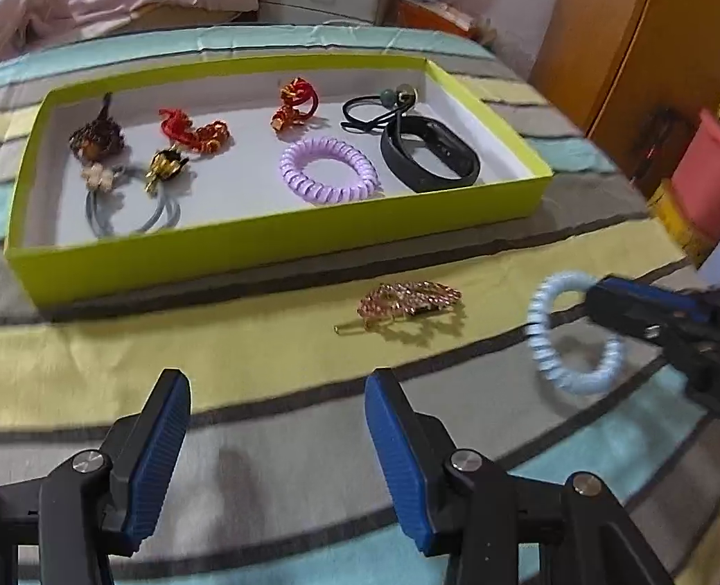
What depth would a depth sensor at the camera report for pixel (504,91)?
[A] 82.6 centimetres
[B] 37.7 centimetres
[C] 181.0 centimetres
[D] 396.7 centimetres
[B] 37.7 centimetres
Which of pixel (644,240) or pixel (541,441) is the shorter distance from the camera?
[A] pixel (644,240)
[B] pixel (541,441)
[B] pixel (541,441)
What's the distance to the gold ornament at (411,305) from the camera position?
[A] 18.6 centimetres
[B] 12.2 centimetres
[A] 18.6 centimetres
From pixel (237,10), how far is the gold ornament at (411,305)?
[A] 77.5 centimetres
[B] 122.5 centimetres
[B] 122.5 centimetres
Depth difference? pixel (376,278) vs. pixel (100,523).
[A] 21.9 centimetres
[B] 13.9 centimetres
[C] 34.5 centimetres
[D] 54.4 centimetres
[B] 13.9 centimetres
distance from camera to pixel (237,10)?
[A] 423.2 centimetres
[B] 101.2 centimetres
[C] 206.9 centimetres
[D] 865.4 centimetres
[B] 101.2 centimetres
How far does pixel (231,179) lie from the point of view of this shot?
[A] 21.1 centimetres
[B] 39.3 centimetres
[A] 21.1 centimetres
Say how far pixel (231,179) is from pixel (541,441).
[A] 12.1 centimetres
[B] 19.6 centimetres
[B] 19.6 centimetres
